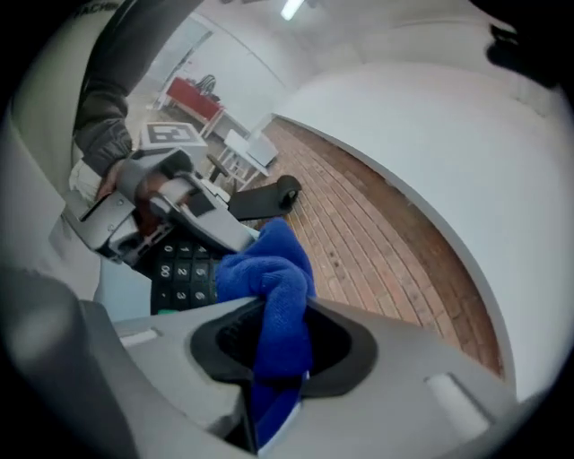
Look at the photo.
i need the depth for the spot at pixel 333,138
About 89.0 centimeters

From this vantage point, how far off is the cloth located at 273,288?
About 9.5 centimeters

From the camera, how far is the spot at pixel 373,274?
About 52.7 centimeters

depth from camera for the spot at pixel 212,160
About 90.9 centimeters

